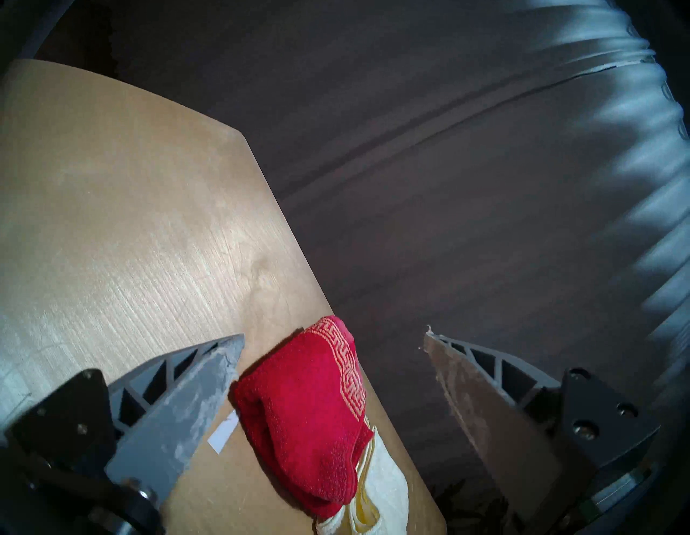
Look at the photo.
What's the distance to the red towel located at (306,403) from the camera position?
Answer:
Estimated at 9.4 inches.
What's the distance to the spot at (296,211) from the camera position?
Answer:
Estimated at 41.4 inches.
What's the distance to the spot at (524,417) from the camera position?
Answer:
Estimated at 2.2 inches.
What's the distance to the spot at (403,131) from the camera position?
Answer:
Estimated at 36.7 inches.
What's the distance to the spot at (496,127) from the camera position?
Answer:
Estimated at 34.9 inches.
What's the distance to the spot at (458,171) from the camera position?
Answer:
Estimated at 37.1 inches.
